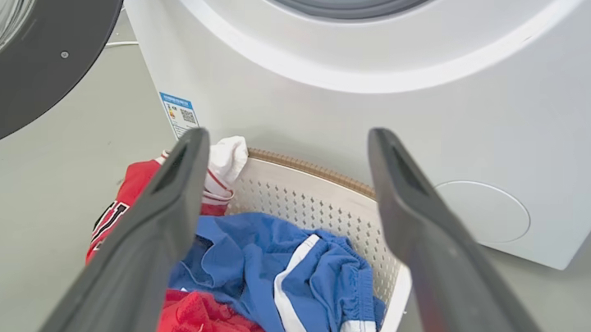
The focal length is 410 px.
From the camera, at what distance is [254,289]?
1.563ft

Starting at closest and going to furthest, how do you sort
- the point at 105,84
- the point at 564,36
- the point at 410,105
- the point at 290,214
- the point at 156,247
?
1. the point at 156,247
2. the point at 564,36
3. the point at 410,105
4. the point at 290,214
5. the point at 105,84

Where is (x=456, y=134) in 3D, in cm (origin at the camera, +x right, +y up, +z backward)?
(17.0, 3.4, -43.7)

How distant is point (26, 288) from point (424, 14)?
25.63 inches

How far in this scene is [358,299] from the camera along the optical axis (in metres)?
0.460

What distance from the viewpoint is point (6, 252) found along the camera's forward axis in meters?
0.645

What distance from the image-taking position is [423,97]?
1.379 feet

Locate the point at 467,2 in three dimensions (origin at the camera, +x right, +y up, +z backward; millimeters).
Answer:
(152, 145, -350)

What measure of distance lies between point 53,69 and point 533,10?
48.5cm

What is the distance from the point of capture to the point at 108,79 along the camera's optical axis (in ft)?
3.191

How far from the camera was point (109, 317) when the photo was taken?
0.213 feet

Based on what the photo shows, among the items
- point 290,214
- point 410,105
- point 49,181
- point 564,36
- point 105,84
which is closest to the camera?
point 564,36

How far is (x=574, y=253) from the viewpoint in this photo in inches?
19.11

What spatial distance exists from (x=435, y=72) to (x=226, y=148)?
0.269 meters

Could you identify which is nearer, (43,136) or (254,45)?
(254,45)

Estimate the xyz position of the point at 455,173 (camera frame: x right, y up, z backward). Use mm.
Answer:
(182, -7, -476)

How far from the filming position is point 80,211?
69.2 centimetres

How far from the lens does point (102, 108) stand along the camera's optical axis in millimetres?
893

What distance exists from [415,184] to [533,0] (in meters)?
0.320

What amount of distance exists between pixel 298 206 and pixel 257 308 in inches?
5.59

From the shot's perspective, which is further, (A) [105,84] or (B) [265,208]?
(A) [105,84]

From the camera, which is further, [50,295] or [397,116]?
[50,295]
